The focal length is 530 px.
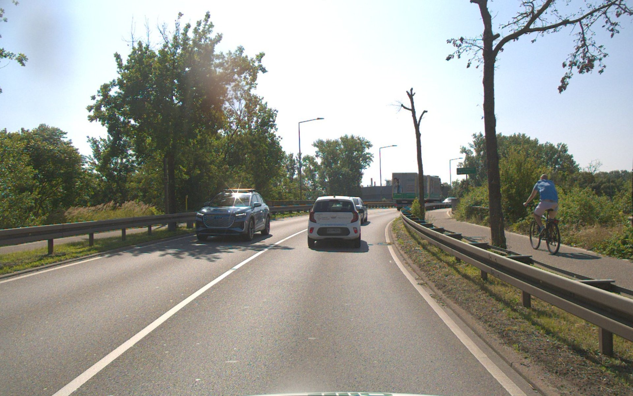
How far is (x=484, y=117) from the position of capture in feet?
33.5

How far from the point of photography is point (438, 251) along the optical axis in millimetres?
12431

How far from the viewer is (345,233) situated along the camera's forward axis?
1522cm

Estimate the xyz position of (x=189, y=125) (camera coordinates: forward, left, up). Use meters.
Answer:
(23.36, 5.81, 2.90)

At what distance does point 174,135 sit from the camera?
21.8 meters

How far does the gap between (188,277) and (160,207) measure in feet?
73.5

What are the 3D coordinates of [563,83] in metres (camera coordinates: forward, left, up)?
(10.03, -4.55, 2.00)

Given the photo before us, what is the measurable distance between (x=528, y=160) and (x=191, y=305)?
1546 cm

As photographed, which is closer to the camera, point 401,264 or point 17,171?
point 401,264

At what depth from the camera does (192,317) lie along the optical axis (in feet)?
21.6

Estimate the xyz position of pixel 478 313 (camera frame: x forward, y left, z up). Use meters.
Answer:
(6.60, -1.94, -1.40)

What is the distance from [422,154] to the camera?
21462mm

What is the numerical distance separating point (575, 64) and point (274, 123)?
36.8 metres

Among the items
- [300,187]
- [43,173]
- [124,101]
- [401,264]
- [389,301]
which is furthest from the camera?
[300,187]

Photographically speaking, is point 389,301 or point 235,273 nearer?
point 389,301

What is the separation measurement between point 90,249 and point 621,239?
40.7ft

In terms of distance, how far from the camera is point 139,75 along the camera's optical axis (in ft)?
66.6

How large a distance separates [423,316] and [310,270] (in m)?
4.42

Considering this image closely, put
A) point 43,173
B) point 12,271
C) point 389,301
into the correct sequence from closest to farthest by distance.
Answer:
point 389,301, point 12,271, point 43,173

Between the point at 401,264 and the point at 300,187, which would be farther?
the point at 300,187

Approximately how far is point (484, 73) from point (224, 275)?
6.12 m

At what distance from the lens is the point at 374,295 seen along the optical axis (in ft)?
26.6

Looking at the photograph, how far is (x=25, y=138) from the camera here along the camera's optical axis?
26.8 m
